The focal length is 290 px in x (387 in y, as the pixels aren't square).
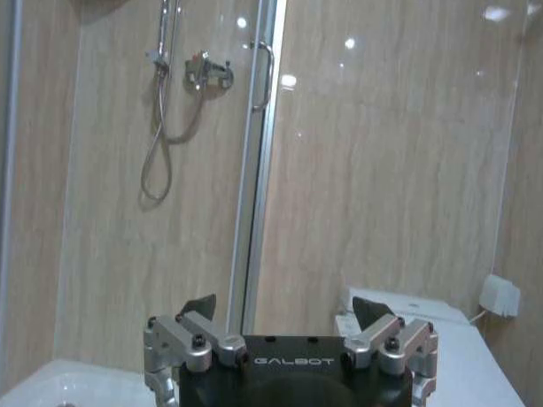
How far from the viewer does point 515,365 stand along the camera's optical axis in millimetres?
1124

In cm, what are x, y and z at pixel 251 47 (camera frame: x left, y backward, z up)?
(8.5, -121.6, 49.5)

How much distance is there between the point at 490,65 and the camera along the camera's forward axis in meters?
1.295

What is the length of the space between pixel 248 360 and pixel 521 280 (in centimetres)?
143.4

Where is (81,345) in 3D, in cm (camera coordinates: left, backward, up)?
(80.0, -120.6, -45.0)

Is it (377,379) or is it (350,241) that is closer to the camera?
(377,379)

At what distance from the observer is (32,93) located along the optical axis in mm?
1010

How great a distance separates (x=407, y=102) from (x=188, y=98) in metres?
0.964

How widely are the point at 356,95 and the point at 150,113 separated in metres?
0.895

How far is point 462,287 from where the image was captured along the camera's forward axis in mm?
1282

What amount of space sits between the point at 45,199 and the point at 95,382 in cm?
58.6

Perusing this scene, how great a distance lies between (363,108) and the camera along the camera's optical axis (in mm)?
1275

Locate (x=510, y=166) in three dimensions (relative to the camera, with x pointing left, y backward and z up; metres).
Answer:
(-1.053, -1.265, 0.121)

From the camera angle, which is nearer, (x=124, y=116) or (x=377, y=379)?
(x=377, y=379)

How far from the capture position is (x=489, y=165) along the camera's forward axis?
1.289 meters

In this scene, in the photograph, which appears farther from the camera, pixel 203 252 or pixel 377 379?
pixel 203 252

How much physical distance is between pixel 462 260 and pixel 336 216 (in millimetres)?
591

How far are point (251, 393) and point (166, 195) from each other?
1193 mm

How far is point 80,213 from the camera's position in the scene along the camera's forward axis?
120.5 centimetres

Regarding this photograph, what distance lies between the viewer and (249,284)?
0.905 m

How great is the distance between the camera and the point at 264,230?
1257mm
